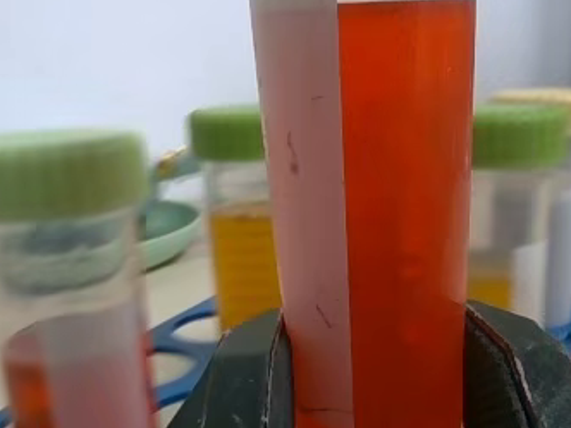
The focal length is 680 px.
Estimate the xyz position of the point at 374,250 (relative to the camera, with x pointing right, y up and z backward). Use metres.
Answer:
(0.011, -0.005, -0.082)

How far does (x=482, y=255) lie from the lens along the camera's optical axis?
148mm

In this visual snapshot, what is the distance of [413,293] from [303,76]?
29 mm

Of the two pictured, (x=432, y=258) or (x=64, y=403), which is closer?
(x=432, y=258)

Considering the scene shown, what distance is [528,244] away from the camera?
14.9 centimetres

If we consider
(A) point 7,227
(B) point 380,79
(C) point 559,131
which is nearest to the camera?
(B) point 380,79

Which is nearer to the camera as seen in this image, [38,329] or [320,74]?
[320,74]

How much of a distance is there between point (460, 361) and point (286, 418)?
0.084ft

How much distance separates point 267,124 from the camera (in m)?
0.088

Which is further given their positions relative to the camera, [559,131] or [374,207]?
[559,131]

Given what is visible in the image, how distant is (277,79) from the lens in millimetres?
84

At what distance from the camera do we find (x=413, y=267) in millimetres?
83

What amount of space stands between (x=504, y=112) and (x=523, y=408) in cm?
8.8

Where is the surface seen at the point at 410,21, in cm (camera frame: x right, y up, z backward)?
(1.4, 2.1, -7.7)

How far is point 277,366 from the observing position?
3.36 inches

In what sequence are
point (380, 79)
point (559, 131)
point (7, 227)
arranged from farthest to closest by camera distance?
point (559, 131), point (7, 227), point (380, 79)

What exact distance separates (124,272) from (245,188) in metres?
0.059

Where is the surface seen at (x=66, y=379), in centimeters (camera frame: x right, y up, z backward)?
(-3.9, -2.9, -11.9)

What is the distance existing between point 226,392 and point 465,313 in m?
0.035

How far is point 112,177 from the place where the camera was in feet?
0.385

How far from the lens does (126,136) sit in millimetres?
121

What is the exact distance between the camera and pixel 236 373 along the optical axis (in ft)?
0.263
